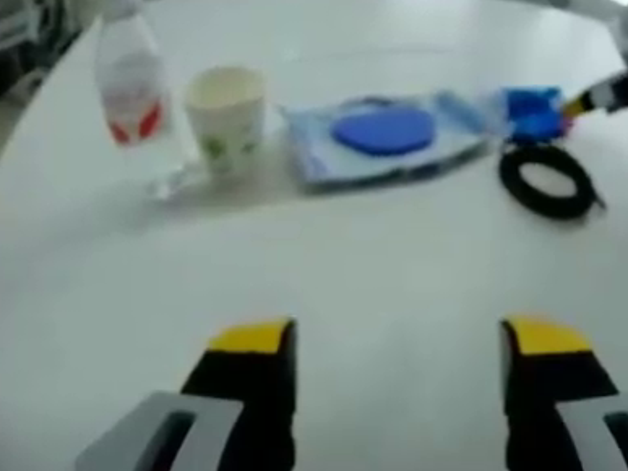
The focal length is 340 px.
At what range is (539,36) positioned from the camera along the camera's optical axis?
653 millimetres

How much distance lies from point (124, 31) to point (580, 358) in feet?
0.89

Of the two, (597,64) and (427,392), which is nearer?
(427,392)

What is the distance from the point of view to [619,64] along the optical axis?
633 mm

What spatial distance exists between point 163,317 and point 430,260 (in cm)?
18.5

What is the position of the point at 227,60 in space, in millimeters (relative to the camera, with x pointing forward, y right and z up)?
(436, -133, 237)

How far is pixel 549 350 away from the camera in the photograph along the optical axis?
0.258 ft

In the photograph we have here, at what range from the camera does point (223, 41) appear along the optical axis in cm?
48.5

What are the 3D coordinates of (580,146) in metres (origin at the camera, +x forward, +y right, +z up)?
(0.325, 0.327, 0.102)

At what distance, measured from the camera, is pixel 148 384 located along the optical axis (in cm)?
17.6

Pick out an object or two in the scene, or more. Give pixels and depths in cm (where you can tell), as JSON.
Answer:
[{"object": "white round table", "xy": [349, 270], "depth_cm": 22.8}, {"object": "paper cup", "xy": [229, 119], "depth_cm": 22.5}, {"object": "clear water bottle", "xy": [130, 67]}, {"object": "blue lid", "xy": [385, 135], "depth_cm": 29.9}, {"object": "black coiled cable", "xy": [549, 181]}, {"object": "blue plastic packet", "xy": [528, 112], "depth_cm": 33.3}]

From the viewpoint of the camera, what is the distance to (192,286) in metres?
0.22

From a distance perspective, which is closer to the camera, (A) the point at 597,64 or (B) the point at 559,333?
(B) the point at 559,333

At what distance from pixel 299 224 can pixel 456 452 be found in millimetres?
183

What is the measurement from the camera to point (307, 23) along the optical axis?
0.55 metres

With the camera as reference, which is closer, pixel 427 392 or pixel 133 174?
pixel 427 392

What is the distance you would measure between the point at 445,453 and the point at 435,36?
2.132 feet

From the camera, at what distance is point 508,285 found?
0.701 ft
